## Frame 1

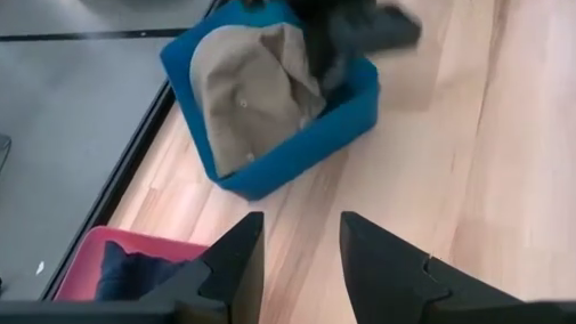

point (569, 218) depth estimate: 293 mm
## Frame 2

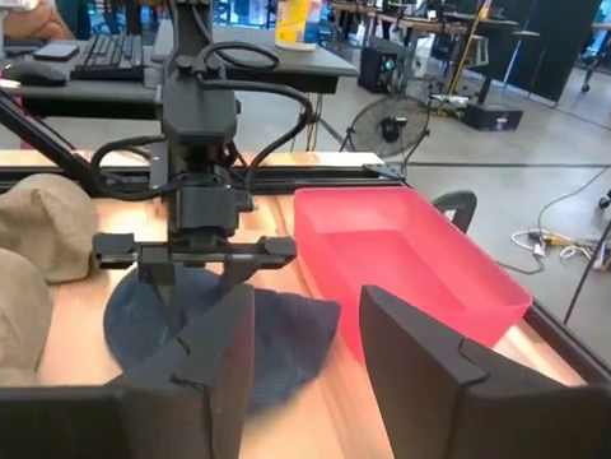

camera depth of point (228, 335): 72 mm
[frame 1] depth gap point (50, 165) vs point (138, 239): 1628 mm
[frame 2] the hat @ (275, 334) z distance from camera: 398 mm
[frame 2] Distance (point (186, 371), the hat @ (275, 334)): 348 mm
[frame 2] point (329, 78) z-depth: 966 mm
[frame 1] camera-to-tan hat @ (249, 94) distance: 394 mm
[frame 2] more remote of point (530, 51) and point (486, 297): point (530, 51)
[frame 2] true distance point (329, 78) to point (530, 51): 5108 mm
